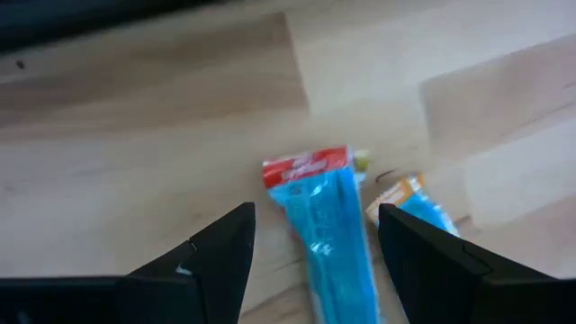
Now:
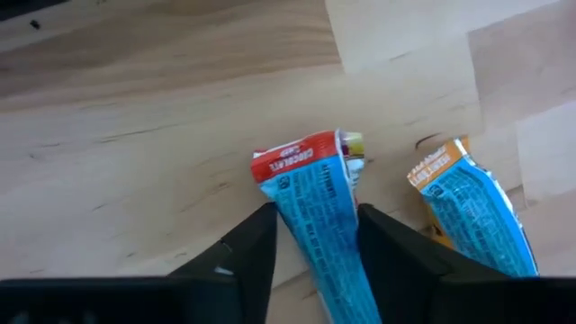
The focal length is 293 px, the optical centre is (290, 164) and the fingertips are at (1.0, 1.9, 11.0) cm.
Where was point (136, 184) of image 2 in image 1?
[119, 211]
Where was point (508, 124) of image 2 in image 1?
[455, 162]
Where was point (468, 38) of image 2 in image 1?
[422, 87]
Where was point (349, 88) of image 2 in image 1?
[315, 127]
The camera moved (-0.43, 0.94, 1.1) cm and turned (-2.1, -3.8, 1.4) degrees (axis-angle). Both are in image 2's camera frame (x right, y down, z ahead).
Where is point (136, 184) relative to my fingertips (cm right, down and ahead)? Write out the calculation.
Match in image 1: (119, 211)
Lens distortion: small, but the point shifts too little to triangulate reliably
Depth by eye ~ 11.2 cm
Right of the camera = (x - centre x) * depth / focal length = (136 - 290) * 11.2 / 293 = -5.9 cm
Down from the camera = (y - centre y) * depth / focal length = (184 - 164) * 11.2 / 293 = 0.8 cm
Offset = (right, down, depth) - fingertips = (-5.9, 0.8, 11.2) - (1.0, 1.9, 11.0) = (-6.9, -1.1, 0.2) cm
Would the fingertips close on that exact spot? no
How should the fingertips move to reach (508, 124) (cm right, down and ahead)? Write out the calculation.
Match in image 1: (455, 162)
Lens distortion: small
Without the rotation = (455, 162) rotated by (2.1, 3.8, -1.4) degrees = (482, 146)
Shift in x = 482 - 508 = -26 px
Pixels from centre = 482 - 290 = 192 px
Depth = (focal length * move right - pixels from centre * move ahead) / shift = (293 * (-0.43) - 192 * 1.1) / (-26) = (-125.99 - 211.2) / (-26) = -337.19 / (-26) = 13.0 cm
Right of the camera = (x - centre x) * depth / focal length = (508 - 290) * 13.0 / 293 = 9.7 cm
Down from the camera = (y - centre y) * depth / focal length = (124 - 164) * 13.0 / 293 = -1.8 cm
Offset = (right, down, depth) - fingertips = (9.7, -1.8, 13.0) - (1.0, 1.9, 11.0) = (8.7, -3.7, 2.0) cm
Would the fingertips close on that exact spot? no
